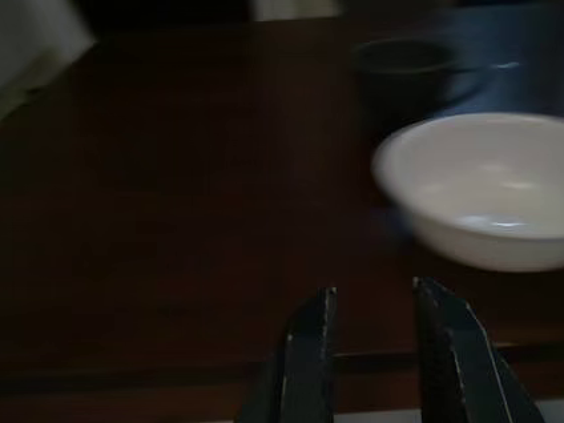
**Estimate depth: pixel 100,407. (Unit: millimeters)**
Looks like 292 millimeters.

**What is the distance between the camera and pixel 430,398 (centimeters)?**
Roughly 8.3 centimeters.

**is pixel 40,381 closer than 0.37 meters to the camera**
yes

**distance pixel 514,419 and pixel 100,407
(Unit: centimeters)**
Around 26.9 centimeters, point to point.

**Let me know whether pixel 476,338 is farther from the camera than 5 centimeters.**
yes

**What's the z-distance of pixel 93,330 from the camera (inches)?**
About 12.2 inches.

